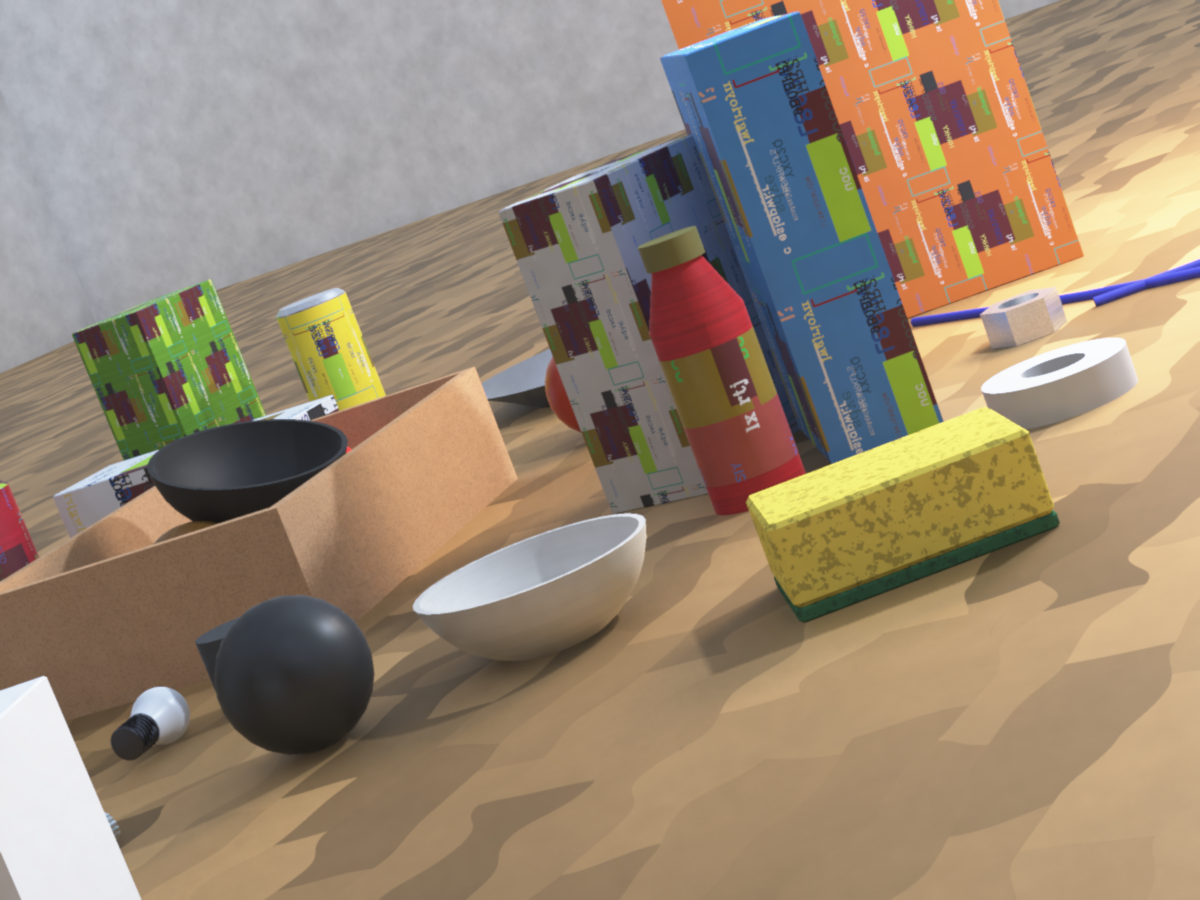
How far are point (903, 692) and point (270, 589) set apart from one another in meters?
0.489

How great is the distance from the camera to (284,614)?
3.190 feet

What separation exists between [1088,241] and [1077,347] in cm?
43.8

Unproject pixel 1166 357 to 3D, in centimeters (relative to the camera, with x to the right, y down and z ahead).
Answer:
(27.1, -4.4, 113.0)

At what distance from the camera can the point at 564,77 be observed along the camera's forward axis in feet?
16.033

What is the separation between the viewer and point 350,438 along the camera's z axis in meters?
1.486

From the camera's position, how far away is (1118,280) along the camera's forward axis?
54.09 inches

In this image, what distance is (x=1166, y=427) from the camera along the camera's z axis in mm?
1000

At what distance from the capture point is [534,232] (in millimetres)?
1214

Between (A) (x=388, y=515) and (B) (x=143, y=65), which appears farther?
(B) (x=143, y=65)

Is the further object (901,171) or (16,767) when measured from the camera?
(901,171)

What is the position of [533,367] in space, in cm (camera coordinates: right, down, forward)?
(-5.1, -6.4, 182.1)

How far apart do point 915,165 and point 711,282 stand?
1.329 feet

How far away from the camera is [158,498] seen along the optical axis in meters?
1.450

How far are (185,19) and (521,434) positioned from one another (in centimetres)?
386.9

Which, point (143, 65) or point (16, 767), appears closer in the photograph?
point (16, 767)

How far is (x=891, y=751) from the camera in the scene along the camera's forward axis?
73.3 cm

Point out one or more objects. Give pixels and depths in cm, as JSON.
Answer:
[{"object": "bulb", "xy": [151, 723], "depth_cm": 108.7}, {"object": "box", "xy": [803, 235], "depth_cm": 115.1}]
